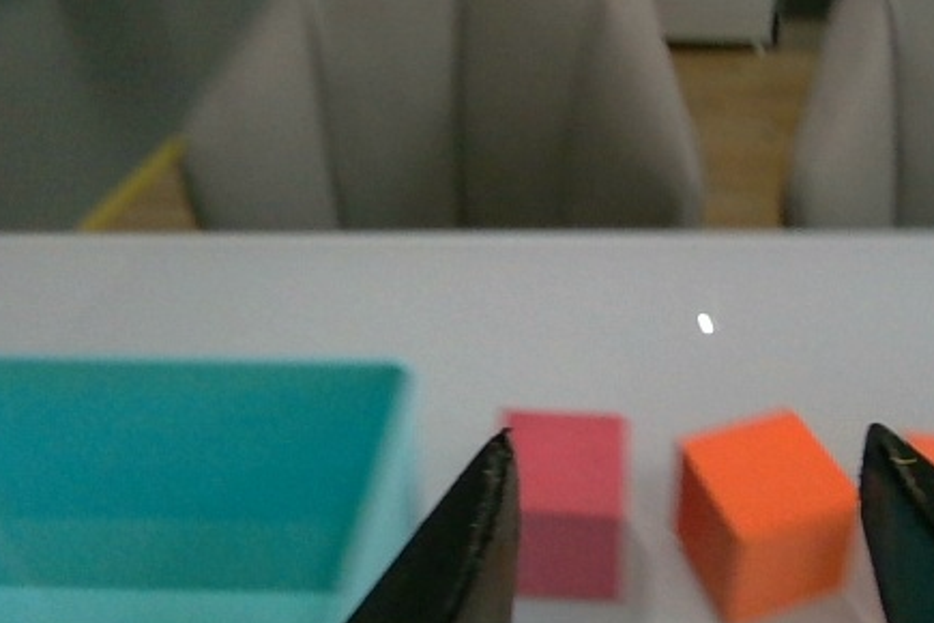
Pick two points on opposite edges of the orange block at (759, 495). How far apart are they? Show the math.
True size ≈ 8.1 cm
Edges: (733, 427), (801, 601)
Apparent size = √((801 - 733)² + (601 - 427)²) = 187 px
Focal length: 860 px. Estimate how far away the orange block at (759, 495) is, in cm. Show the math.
Distance = focal length × true size / apparent size = 860 × 8.1 / 187 = 37.3 cm
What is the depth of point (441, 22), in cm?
78.9
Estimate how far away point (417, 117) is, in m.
0.80
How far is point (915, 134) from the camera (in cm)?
75.3
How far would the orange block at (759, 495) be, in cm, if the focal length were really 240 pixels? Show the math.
Distance = focal length × true size / apparent size = 240 × 8.1 / 187 = 10.4 cm
